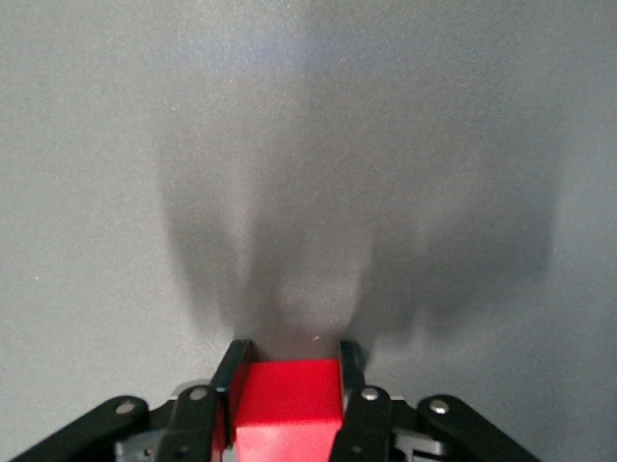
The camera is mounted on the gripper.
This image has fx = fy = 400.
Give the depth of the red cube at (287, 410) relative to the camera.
12.2 cm
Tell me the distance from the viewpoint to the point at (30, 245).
14.5 cm
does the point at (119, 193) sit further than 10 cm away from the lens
yes
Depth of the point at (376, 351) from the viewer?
15.1 cm
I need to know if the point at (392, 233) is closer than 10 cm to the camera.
no
